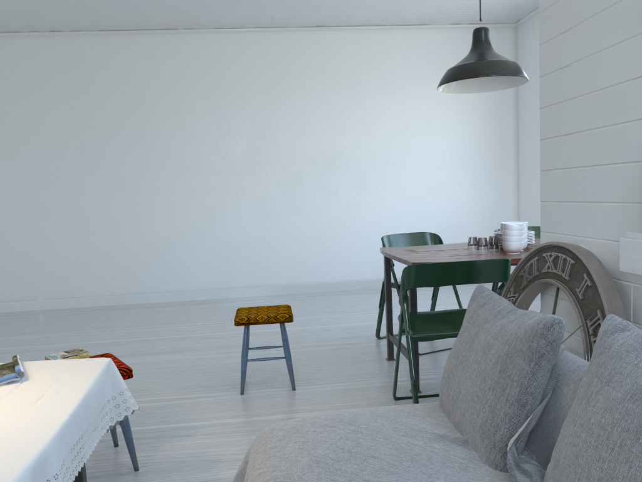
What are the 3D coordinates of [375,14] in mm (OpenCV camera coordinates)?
(712, -3063, 7211)

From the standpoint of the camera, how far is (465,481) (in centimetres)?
164

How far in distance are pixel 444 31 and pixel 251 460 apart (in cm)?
717

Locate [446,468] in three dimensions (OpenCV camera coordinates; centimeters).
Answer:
(39, 67, 171)

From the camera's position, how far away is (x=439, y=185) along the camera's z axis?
26.3 ft

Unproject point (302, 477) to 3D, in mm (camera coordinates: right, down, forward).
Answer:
(-58, 711, 1749)

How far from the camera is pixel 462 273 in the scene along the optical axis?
311cm

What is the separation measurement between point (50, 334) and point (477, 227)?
5782 millimetres

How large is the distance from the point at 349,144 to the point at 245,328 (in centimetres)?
447

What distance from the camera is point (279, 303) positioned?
23.9ft

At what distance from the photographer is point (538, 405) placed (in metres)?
1.70

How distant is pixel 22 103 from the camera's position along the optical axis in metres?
7.35

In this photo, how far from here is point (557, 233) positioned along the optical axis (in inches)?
102

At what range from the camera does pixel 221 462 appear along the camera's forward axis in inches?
117

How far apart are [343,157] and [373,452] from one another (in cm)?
634

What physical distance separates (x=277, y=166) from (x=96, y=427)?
590 centimetres

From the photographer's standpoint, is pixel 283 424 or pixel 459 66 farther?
pixel 459 66

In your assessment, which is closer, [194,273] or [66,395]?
[66,395]

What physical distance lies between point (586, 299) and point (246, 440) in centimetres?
201

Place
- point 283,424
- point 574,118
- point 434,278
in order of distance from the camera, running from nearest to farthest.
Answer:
point 283,424 < point 574,118 < point 434,278

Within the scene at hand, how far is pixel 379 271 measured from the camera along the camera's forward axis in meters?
8.05

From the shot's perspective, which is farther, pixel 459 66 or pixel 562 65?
pixel 459 66

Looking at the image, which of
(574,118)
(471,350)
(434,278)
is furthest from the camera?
(434,278)
